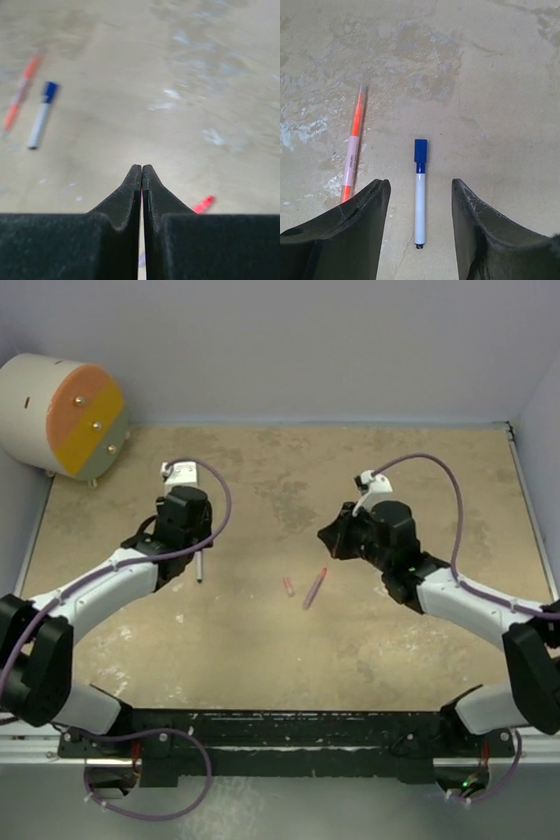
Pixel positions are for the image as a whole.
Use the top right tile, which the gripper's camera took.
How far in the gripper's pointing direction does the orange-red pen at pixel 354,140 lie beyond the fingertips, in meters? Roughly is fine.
About 0.09 m.
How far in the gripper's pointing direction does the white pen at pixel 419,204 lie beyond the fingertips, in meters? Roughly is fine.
About 0.04 m.
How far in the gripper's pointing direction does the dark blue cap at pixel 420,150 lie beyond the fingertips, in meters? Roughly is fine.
About 0.08 m.
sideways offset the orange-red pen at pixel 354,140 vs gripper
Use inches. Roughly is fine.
3 in to the left.
